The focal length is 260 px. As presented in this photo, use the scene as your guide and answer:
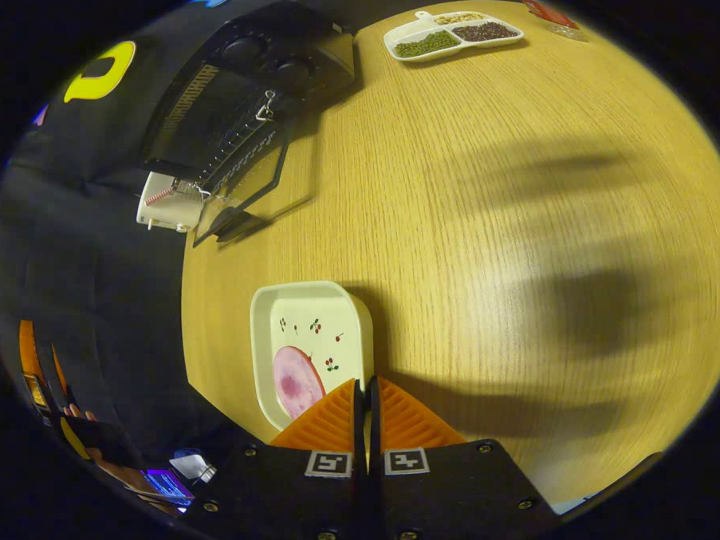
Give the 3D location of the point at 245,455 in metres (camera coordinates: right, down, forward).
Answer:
(-0.038, 0.069, 0.056)

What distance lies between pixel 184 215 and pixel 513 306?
59.1 centimetres

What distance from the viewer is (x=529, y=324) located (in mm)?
111

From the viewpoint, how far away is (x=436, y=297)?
148 mm

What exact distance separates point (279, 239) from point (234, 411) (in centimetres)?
30.7

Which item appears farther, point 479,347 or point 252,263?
point 252,263

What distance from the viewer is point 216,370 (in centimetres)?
34.9

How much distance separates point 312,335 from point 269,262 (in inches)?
4.87

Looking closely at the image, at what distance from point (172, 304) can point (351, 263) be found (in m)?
1.013

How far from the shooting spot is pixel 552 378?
0.095 metres

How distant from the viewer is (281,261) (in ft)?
0.834

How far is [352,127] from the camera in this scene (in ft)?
0.728

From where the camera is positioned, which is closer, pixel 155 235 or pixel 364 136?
pixel 364 136

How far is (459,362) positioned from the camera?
0.431ft

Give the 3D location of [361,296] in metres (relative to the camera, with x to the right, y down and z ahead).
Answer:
(0.001, 0.022, 0.183)

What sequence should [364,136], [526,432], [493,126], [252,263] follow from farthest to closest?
[252,263] → [364,136] → [493,126] → [526,432]

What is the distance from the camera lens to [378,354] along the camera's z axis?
0.543 ft
